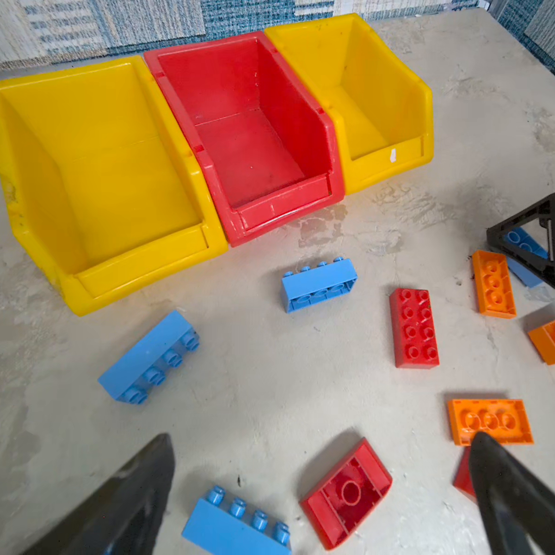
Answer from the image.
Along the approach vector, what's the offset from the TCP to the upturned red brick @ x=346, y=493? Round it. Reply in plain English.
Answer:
It's 6 cm.
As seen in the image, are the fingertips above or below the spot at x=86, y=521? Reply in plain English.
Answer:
In the image, the fingertips are above the spot at x=86, y=521.
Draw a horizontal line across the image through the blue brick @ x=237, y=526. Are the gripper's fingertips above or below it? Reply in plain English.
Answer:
The gripper's fingertips appear above the blue brick @ x=237, y=526 in the image.
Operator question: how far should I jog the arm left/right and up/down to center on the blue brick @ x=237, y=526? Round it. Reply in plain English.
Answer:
Correction is 5 cm left and 13 cm down.
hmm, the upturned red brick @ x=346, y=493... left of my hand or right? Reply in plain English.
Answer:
From what I can see, right.
